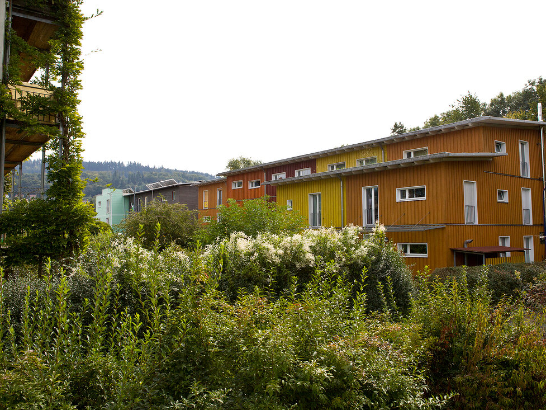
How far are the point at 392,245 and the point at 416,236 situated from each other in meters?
11.4

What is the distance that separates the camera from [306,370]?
3042 mm

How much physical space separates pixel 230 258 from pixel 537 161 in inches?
961

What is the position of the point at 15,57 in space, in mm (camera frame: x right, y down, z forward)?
(-6493, -3728, 10309)

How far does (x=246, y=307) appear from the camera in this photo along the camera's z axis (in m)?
3.83

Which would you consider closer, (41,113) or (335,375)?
(335,375)

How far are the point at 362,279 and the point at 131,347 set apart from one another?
2.81m

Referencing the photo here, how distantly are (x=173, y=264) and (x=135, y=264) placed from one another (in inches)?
25.1

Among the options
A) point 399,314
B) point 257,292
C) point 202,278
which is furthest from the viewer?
point 399,314

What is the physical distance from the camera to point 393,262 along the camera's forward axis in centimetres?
786

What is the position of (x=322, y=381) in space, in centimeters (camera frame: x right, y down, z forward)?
(38, 133, 302)

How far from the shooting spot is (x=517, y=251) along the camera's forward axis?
69.0 feet

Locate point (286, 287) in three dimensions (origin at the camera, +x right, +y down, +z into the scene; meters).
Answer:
(0.24, 1.39, 6.73)

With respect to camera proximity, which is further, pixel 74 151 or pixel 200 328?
pixel 74 151

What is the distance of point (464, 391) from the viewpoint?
402 cm

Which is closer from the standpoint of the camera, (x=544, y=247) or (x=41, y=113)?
(x=41, y=113)

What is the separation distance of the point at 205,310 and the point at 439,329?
2.81 m

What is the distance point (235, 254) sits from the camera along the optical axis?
639cm

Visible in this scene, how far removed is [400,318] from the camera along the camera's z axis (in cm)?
538

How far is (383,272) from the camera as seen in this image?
776cm

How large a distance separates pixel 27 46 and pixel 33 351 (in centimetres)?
1020

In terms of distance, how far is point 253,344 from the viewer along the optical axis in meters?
3.34

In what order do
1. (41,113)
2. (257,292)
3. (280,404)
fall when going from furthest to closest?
(41,113)
(257,292)
(280,404)
